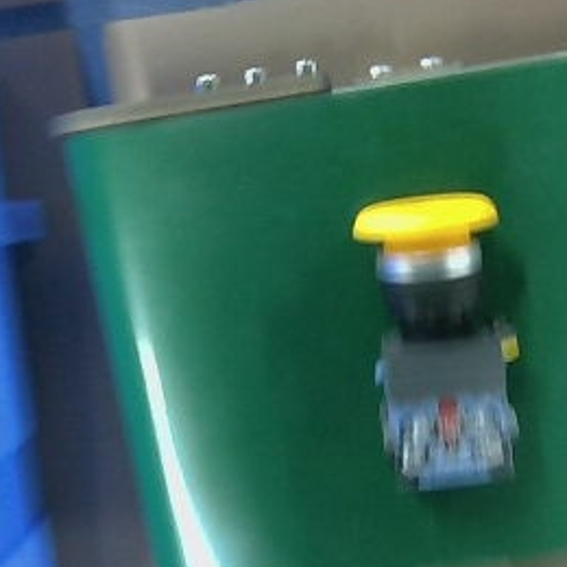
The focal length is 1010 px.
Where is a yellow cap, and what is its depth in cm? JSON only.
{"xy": [421, 221], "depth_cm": 27.7}
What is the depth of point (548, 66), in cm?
28.4
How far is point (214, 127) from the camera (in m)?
0.288
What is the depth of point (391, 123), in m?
0.288
